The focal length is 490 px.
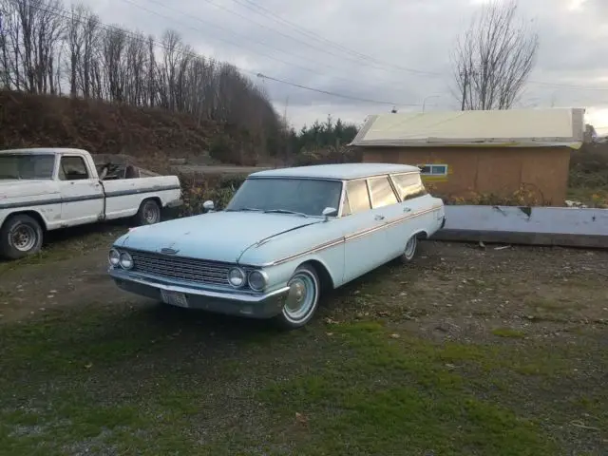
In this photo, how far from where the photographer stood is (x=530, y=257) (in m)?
7.88

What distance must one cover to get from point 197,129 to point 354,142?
31.4m

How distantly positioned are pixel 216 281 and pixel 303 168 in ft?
8.84

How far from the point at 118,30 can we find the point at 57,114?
456 inches

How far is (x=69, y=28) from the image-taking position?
33094mm

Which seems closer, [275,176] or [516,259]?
[275,176]

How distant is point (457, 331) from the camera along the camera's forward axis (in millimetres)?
4766

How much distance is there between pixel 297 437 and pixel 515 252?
21.0 ft

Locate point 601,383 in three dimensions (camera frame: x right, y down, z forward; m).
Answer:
(2.24, 1.17, 3.71)

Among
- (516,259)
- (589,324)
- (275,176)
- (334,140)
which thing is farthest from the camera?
(334,140)

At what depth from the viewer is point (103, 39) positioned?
3719 cm

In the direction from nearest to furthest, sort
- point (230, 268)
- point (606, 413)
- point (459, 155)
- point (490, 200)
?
point (606, 413)
point (230, 268)
point (490, 200)
point (459, 155)

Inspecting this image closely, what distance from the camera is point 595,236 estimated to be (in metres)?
8.38

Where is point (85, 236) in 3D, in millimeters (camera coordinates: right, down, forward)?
(-4371, 162, 9898)

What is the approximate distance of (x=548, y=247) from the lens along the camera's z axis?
8.55 meters

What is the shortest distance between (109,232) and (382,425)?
28.1 ft

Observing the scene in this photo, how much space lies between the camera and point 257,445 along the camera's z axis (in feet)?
9.79

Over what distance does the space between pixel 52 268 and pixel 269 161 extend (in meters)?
36.6

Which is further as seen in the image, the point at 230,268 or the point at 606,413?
the point at 230,268

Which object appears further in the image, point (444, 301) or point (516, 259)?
point (516, 259)

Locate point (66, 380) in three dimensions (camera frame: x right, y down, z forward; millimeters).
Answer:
(-1853, 1188, 3846)

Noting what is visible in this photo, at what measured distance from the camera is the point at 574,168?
22391 millimetres

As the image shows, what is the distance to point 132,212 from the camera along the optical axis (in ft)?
33.9
